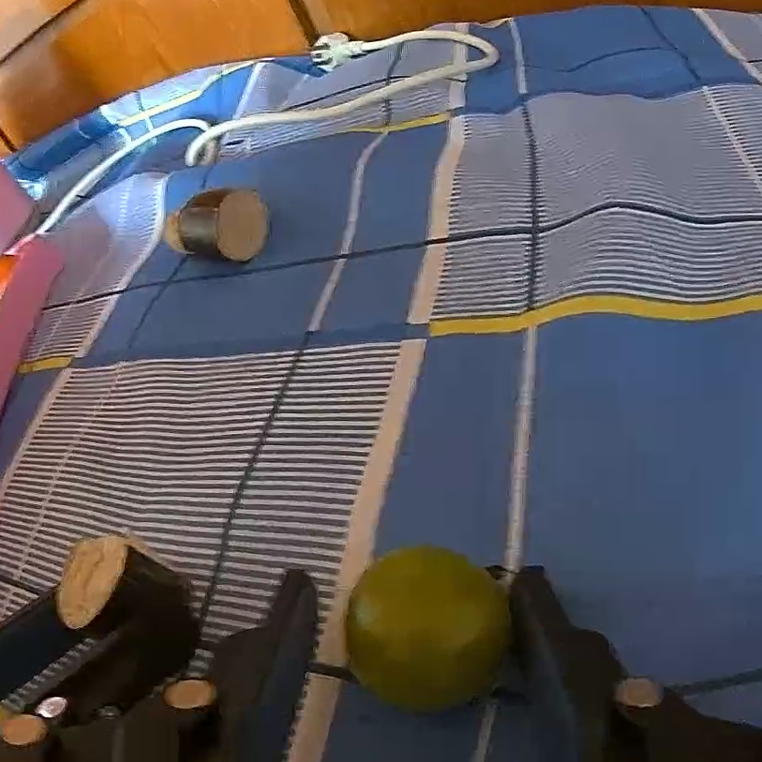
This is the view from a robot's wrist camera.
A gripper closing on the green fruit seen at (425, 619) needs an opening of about 0.031 m.
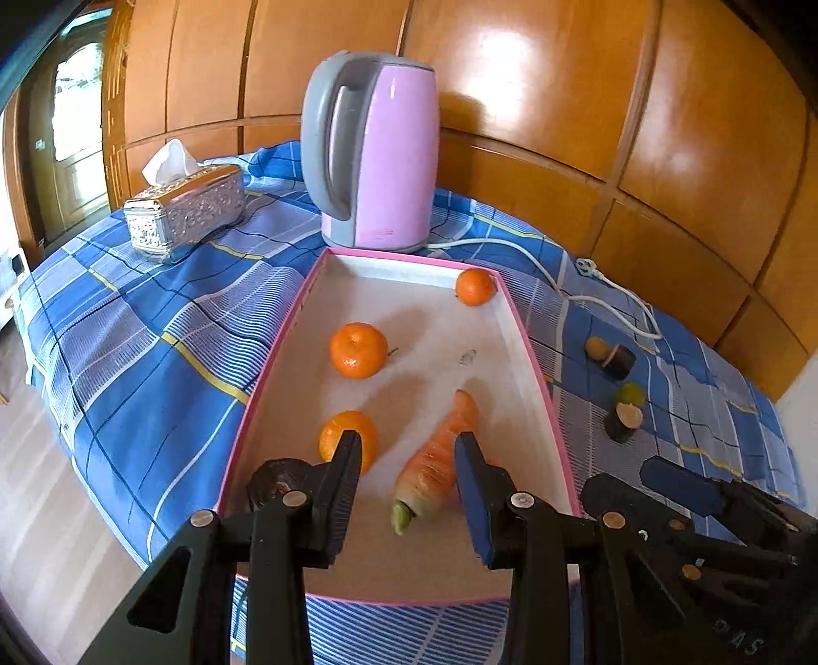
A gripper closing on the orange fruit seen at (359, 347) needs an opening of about 0.039 m.
